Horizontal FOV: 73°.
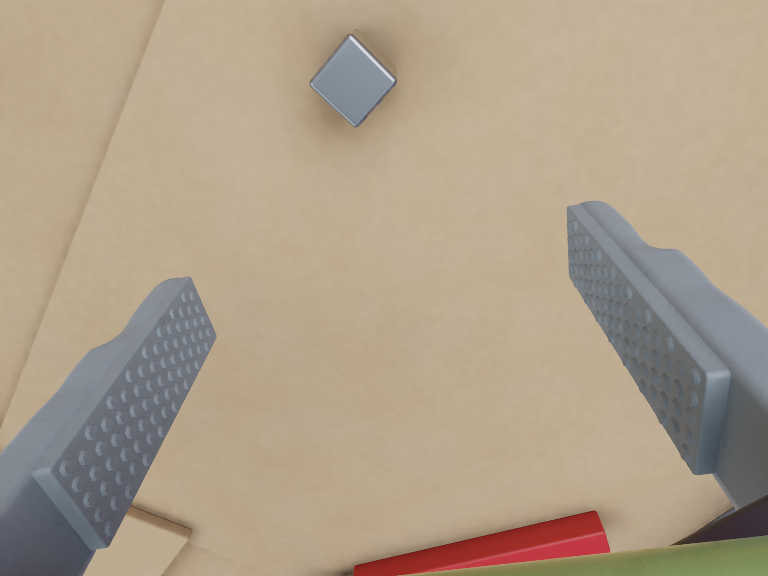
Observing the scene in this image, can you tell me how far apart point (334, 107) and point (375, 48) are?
3.4 centimetres

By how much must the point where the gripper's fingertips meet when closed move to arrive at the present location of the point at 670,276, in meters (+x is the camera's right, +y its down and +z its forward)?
(0.055, 0.001, -0.050)

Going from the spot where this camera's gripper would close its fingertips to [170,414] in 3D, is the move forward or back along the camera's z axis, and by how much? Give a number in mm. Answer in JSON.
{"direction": "back", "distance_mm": 21}

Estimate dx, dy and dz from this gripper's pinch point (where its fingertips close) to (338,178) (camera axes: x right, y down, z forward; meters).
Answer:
(-0.020, -0.048, 0.093)

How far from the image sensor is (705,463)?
0.273ft

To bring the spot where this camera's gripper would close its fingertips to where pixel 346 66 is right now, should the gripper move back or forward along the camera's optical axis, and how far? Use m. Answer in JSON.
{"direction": "forward", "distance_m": 0.037}

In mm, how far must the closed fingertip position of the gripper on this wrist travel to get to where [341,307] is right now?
130

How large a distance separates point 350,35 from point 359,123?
1.17 inches

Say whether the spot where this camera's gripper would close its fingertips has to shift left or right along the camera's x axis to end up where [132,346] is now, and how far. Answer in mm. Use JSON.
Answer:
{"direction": "left", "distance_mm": 56}

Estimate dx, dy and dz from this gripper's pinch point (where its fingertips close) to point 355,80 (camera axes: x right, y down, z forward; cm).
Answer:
(-0.9, -7.1, 3.9)

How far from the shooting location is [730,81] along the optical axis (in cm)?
21.6

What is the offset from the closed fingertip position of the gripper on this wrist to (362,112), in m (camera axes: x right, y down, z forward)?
(-0.006, -0.062, 0.044)

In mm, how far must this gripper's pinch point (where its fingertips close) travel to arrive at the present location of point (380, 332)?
138

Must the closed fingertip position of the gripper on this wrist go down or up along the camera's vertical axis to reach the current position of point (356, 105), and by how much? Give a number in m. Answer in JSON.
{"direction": "up", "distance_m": 0.064}

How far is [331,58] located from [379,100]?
22mm

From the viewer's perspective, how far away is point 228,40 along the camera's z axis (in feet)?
0.693

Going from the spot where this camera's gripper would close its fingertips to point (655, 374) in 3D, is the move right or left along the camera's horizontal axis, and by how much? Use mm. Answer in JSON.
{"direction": "right", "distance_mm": 51}

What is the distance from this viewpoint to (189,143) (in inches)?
9.14

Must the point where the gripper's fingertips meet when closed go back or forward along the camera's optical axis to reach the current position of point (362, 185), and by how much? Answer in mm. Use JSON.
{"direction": "forward", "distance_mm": 94}

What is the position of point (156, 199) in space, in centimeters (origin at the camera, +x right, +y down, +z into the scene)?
(-10.9, -4.2, 24.6)
